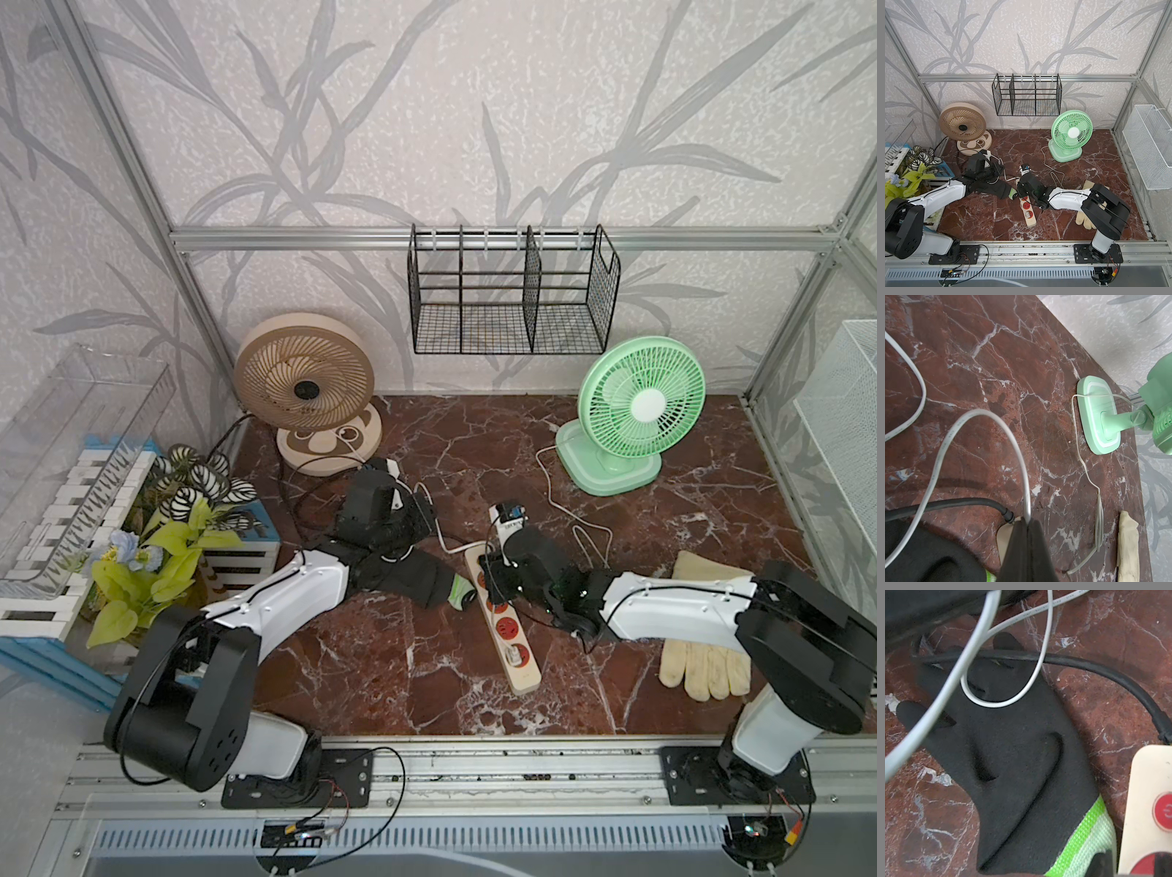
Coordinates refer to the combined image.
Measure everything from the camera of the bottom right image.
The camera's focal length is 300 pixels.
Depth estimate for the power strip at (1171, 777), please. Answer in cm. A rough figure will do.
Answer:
14 centimetres
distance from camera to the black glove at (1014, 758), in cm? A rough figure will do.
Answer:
22 centimetres
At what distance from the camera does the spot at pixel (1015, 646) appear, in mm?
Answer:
264 millimetres
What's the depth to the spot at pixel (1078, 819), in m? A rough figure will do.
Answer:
0.18 metres
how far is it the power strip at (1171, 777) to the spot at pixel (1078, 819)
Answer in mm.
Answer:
61 millimetres
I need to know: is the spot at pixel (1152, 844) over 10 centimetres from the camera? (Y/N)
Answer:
Y
